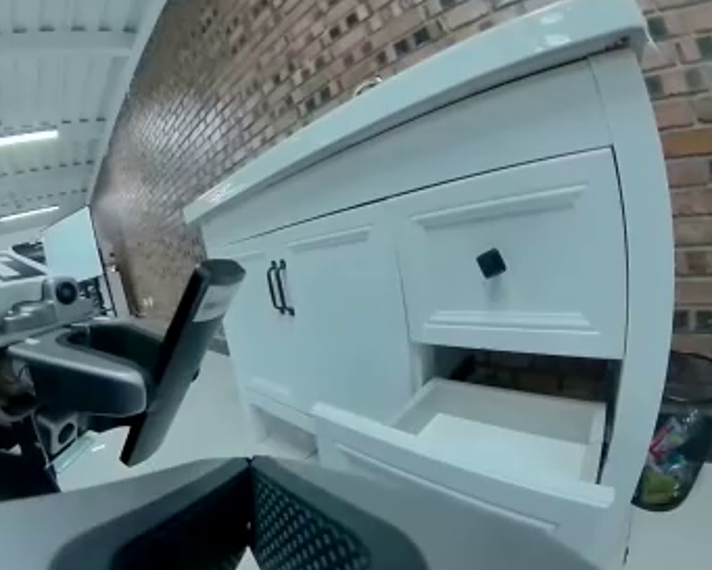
In terms of distance to the camera, between the remote at pixel (172, 351) and the open drawer at pixel (497, 449) the larger belongs to the open drawer.
The depth of point (57, 78) is 1.8 meters.
Between point (30, 53) and point (366, 140), the lens is nearest to point (366, 140).
The range from the camera to point (132, 301) is 3.5 meters.
The distance between the lens and point (115, 257) is 3.6 meters.
Point (74, 224) appears at a camera distance of 2.7 meters.
Judging by eye, point (97, 30) is 1.7 meters from the camera.
